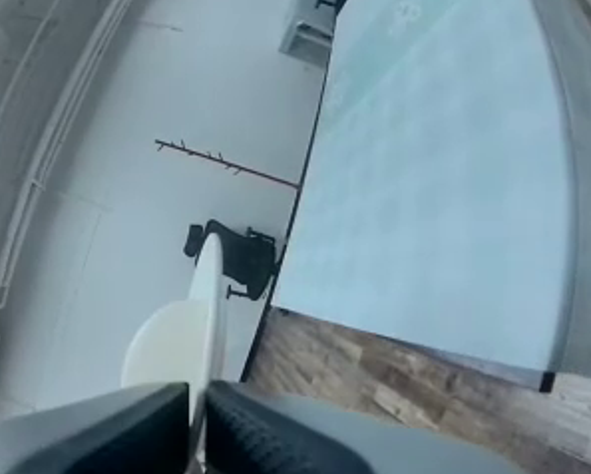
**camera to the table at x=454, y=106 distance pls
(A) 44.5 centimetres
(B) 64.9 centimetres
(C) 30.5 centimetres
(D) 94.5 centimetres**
A

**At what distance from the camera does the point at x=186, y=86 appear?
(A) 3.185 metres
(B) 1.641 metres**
A

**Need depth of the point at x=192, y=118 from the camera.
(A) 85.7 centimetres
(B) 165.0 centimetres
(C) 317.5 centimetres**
C

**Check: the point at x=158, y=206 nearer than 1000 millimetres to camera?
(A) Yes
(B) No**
B

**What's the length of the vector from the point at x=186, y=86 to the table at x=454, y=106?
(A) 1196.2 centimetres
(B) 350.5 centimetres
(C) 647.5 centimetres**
B

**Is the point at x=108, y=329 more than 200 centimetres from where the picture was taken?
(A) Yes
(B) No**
A

